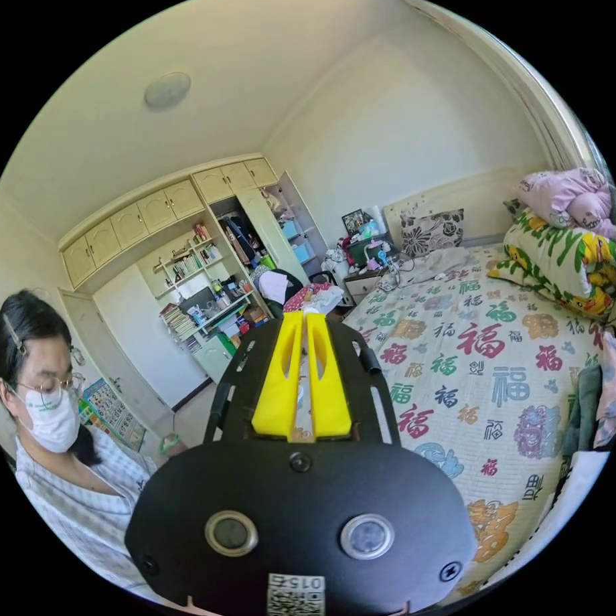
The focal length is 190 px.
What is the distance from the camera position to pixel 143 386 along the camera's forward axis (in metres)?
1.847

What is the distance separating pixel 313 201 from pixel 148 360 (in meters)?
3.203

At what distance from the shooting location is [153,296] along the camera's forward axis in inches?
80.30

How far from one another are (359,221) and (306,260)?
109.9 cm

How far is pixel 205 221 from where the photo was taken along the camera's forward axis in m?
2.189

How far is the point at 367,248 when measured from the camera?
1.836 m

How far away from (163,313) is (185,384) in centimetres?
121.6

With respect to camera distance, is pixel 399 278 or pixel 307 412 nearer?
pixel 307 412

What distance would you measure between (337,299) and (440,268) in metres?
0.914

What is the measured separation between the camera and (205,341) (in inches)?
81.67

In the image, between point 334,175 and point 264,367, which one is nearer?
point 264,367

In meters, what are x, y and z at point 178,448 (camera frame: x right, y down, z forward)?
(-1.149, 1.230, 1.121)

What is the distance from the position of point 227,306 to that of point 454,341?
2.255m

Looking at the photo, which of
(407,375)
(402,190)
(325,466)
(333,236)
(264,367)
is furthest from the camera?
(333,236)

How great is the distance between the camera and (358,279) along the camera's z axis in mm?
1956

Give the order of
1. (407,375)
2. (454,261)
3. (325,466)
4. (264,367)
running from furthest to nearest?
(454,261) > (407,375) > (264,367) > (325,466)

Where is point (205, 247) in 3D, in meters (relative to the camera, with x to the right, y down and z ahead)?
(-1.452, -0.877, 2.363)

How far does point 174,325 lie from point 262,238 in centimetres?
156.3

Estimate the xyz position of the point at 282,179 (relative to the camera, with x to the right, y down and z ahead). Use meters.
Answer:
(-0.373, -1.927, 2.446)

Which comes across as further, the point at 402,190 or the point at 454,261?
the point at 402,190

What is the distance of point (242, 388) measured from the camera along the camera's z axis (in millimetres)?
69

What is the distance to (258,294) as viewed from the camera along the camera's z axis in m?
2.408

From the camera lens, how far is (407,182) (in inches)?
58.92
